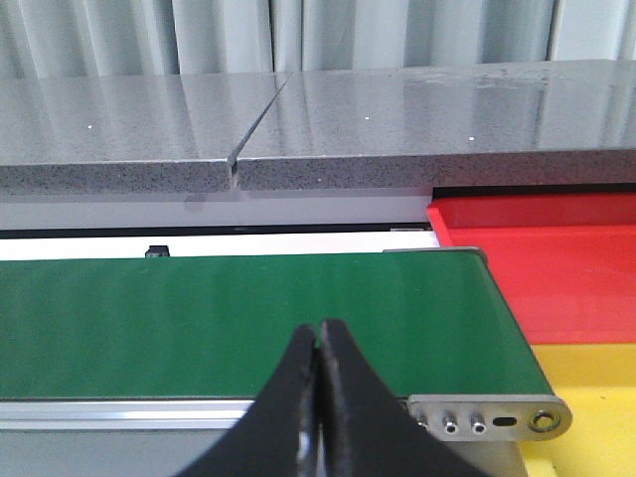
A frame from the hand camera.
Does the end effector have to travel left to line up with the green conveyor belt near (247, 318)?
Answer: Yes
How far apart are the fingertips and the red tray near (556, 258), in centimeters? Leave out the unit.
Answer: 44.8
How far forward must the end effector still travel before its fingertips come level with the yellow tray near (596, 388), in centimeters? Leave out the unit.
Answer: 17.9
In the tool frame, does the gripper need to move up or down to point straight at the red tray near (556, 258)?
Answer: down
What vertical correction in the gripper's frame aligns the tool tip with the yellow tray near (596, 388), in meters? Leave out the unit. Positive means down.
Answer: 0.149
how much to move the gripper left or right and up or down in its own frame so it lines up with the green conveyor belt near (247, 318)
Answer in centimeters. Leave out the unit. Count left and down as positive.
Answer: 4.8, 9.6
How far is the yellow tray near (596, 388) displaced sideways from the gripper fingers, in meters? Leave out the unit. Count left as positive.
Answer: -0.187
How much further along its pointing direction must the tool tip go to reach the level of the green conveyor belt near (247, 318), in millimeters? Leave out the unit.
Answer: 178
